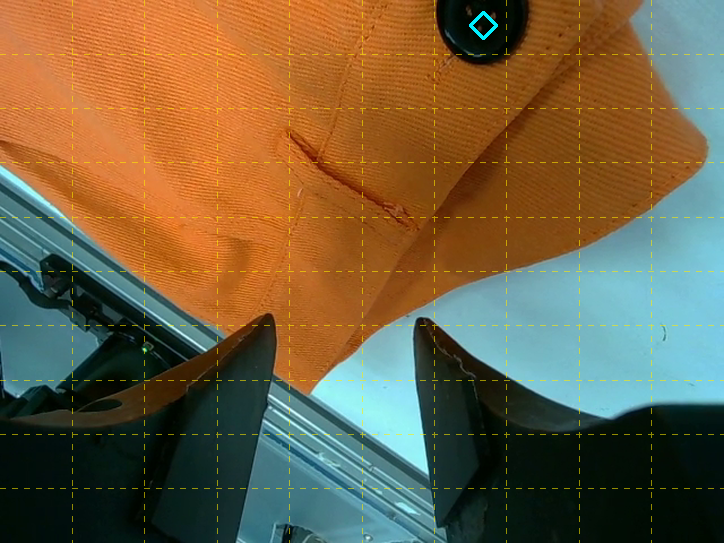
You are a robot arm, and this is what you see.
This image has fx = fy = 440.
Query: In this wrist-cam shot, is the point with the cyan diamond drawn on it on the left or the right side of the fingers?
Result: right
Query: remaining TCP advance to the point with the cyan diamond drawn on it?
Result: 2.0 centimeters
